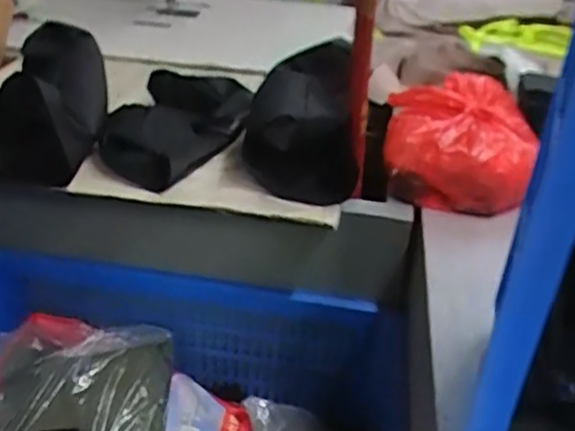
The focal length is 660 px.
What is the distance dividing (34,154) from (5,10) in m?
0.485

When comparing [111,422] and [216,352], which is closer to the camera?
[111,422]

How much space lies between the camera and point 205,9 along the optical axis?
4.658 ft

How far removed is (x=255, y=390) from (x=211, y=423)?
91 mm

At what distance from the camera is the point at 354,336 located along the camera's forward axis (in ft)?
2.896

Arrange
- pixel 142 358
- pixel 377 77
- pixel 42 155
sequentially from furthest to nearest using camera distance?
pixel 377 77 > pixel 142 358 > pixel 42 155

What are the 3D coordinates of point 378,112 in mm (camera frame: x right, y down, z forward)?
(134, -152, 976)

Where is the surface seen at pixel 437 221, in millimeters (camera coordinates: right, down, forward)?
(182, 7, 801)

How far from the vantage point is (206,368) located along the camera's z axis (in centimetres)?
95.3

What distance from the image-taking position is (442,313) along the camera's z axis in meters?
0.631

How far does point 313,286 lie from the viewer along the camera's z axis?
853 mm

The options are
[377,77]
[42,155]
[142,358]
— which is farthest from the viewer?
[377,77]

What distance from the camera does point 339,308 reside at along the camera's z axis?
0.863m

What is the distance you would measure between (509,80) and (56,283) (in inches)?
29.71

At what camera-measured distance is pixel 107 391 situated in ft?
2.662

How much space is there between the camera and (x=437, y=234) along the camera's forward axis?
785 millimetres

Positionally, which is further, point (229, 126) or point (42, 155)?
point (229, 126)

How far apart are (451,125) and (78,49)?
486 mm

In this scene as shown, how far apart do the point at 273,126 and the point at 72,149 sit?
0.238 m

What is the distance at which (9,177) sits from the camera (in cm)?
82.5

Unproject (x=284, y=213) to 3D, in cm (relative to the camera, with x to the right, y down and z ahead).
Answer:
(-0.3, -0.2, 77.0)

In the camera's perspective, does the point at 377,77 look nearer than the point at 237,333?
No

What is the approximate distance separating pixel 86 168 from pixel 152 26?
667mm
